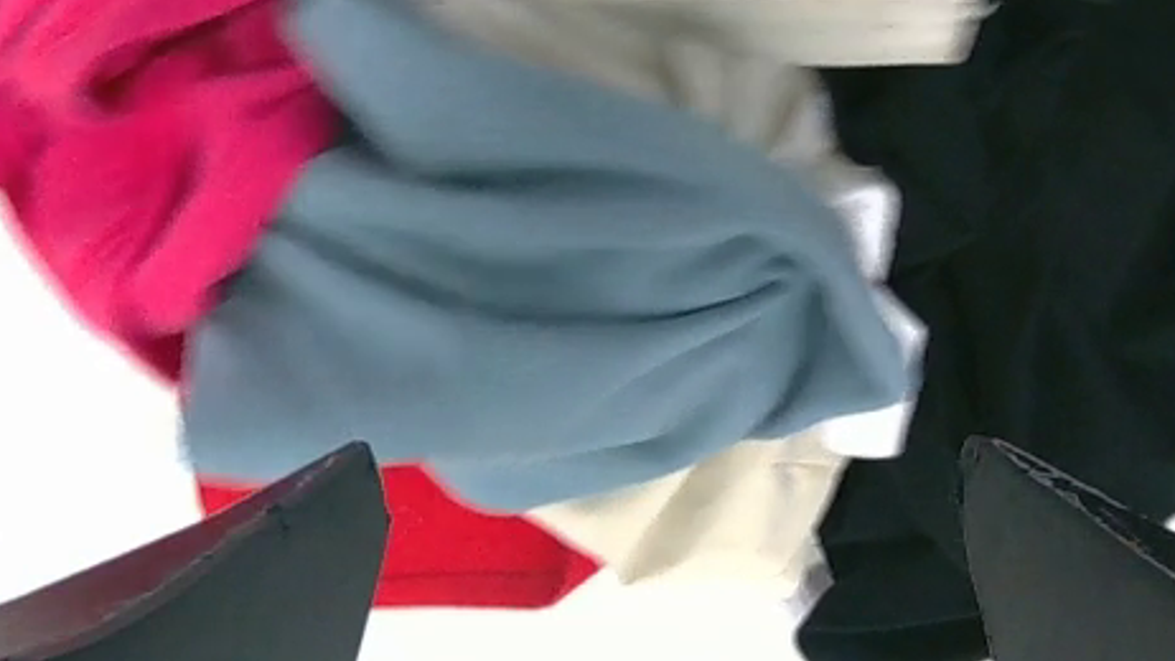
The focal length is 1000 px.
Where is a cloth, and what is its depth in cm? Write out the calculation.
Location: (553, 291)
Edges: (279, 216), (905, 395)
Span in the image = sqrt((905 - 279)^2 + (395 - 216)^2) = 651 px
Actual span ≈ 14.2 cm
Depth = focal length * actual span / span in the image = 1000 * 14.2 / 651 = 21.8 cm
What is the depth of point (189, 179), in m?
0.209
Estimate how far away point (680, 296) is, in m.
0.210
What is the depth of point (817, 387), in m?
0.240
